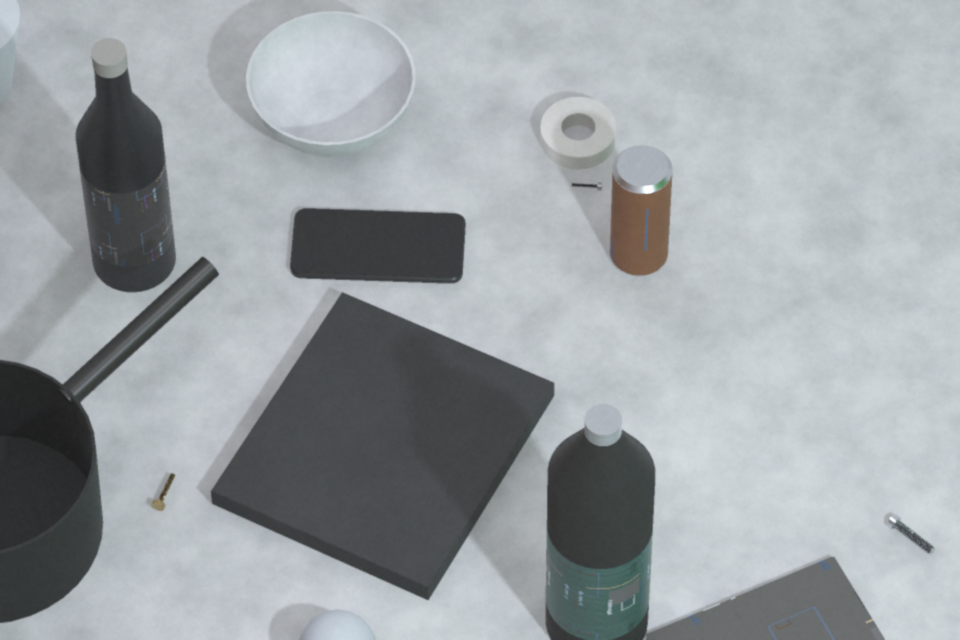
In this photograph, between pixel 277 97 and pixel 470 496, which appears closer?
pixel 470 496

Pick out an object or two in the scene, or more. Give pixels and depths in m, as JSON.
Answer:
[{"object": "box", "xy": [383, 445], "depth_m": 3.722}]

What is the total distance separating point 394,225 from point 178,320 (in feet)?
0.712

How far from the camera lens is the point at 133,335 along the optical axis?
3662 millimetres

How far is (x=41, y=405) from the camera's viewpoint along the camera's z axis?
12.125 ft

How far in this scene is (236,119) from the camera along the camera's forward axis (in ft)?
12.979

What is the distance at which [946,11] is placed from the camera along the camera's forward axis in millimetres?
4025

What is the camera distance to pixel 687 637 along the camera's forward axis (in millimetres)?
3624

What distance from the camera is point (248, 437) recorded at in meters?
3.727

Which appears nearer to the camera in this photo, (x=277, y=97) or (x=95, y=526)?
(x=95, y=526)

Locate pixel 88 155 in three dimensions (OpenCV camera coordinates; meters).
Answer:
(-0.340, -0.143, 3.695)

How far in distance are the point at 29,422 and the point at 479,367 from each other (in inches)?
15.70

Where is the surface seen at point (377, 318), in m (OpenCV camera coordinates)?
(-0.091, -0.001, 3.799)

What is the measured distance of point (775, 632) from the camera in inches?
142.75

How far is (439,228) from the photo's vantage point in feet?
12.706

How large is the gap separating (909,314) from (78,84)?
806mm

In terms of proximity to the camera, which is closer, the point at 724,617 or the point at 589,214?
the point at 724,617

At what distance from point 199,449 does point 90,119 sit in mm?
308
